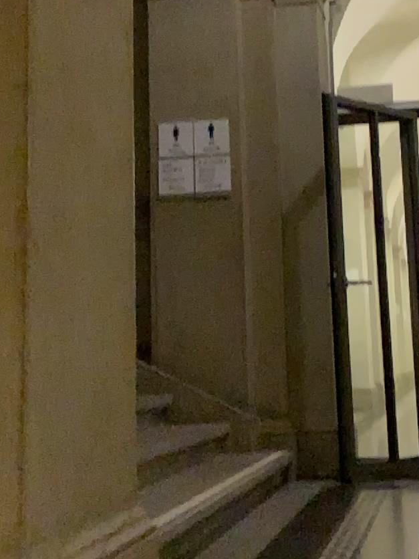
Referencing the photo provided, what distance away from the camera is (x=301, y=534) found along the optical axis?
3804 mm

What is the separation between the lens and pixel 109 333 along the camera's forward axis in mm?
2567

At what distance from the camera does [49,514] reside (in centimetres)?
214

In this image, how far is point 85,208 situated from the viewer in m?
2.46

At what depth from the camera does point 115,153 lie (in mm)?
2629

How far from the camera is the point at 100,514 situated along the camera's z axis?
2.45m

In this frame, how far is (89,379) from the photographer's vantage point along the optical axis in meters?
2.45

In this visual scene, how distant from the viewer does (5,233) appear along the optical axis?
2056 millimetres

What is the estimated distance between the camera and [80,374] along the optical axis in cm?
239
